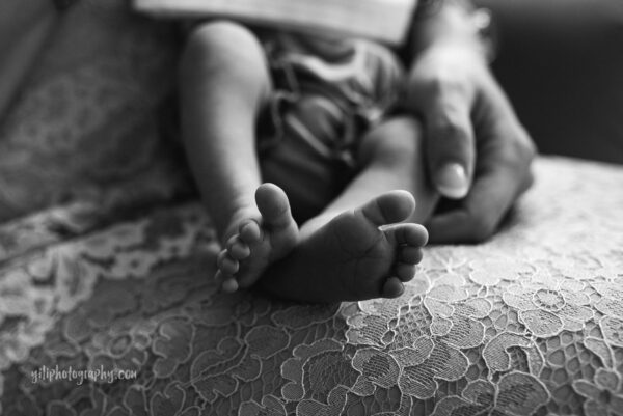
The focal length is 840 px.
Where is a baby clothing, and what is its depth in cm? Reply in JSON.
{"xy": [327, 93], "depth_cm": 55.5}
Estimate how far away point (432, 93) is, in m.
0.516
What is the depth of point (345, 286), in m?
0.427
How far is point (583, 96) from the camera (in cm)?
68.4
